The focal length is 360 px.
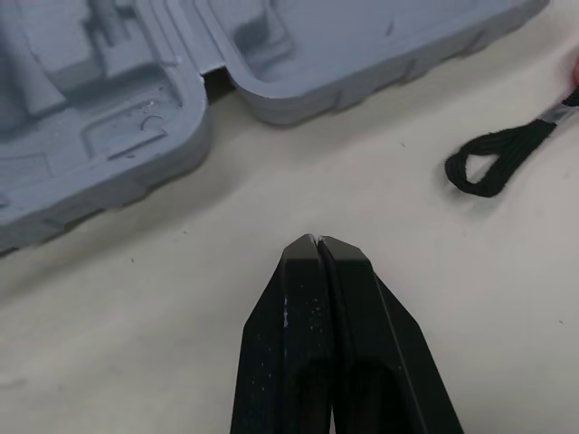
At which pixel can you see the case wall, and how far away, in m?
(137,108), 0.112 m

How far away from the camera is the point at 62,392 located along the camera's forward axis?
94 mm

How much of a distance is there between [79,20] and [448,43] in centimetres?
11.2

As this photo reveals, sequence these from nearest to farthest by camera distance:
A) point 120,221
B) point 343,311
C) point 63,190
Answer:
point 343,311 → point 63,190 → point 120,221

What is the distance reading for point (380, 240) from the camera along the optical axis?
10.6 cm

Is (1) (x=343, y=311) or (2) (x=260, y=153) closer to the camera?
(1) (x=343, y=311)

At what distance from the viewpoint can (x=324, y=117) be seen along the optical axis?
117 millimetres

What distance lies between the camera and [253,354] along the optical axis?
2.42 inches

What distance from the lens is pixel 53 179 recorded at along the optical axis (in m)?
0.086

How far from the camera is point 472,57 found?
0.124 meters

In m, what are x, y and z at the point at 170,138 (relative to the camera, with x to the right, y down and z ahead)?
(-0.030, -0.021, 0.089)

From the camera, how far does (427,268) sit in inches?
4.10

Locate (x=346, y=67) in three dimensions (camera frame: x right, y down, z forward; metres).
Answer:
(0.015, -0.042, 0.096)

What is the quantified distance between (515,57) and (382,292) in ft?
0.359

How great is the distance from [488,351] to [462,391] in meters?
0.014

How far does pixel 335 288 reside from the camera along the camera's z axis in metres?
0.070

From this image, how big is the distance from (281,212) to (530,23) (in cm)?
11.7
